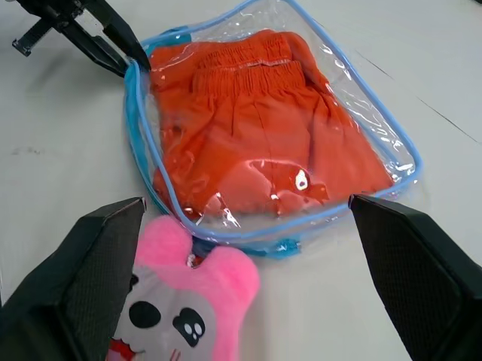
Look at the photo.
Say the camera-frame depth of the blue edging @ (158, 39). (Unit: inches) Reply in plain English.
That's 11.8 inches.

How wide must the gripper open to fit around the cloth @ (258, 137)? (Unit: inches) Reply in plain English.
Looks like 6.2 inches.

